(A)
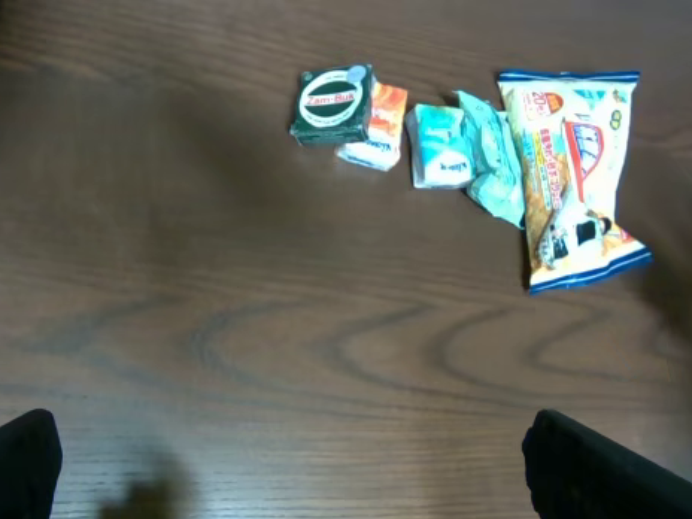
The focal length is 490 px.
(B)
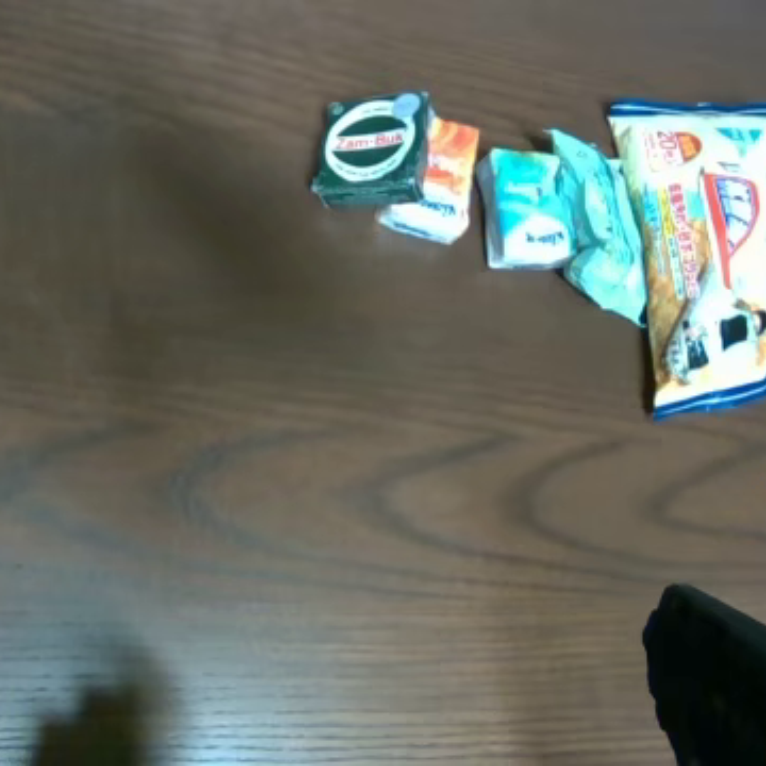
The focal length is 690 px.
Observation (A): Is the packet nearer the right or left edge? right
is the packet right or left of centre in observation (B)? right
